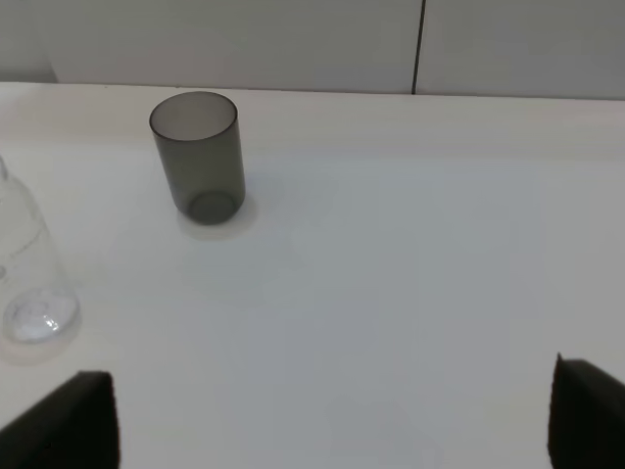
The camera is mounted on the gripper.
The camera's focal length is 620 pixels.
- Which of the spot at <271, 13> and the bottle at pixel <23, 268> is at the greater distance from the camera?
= spot at <271, 13>
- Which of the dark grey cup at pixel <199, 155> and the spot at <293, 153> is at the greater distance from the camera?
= spot at <293, 153>
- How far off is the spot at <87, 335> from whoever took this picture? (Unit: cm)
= 44
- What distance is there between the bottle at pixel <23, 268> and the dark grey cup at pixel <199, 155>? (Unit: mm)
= 142
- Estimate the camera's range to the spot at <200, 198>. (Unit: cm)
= 50
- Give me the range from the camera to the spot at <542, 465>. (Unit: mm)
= 377
